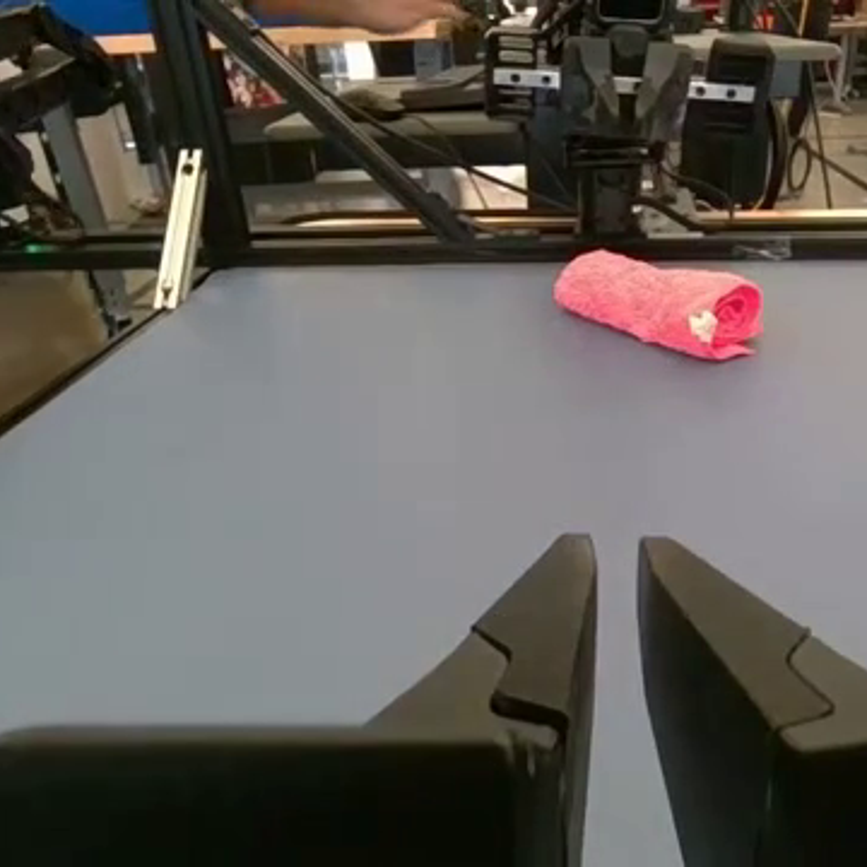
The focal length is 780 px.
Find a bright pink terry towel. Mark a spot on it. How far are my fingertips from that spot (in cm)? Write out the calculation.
Where the fingertips would meet: pixel (612, 569), depth: about 10.9 cm
Bright pink terry towel: pixel (689, 311), depth: about 53.5 cm
Ahead = object depth - fingertip depth = 53.5 - 10.9 = 42.6 cm
Right of the fingertips: about 9.4 cm
Down from the fingertips: about -10.4 cm
Distance = sqrt(ahead^2 + right^2 + down^2) = sqrt(42.6^2 + 9.4^2 + (-10.4)^2) = 44.8 cm
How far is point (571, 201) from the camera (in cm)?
74.4
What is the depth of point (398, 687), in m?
0.292
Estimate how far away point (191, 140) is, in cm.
73.9
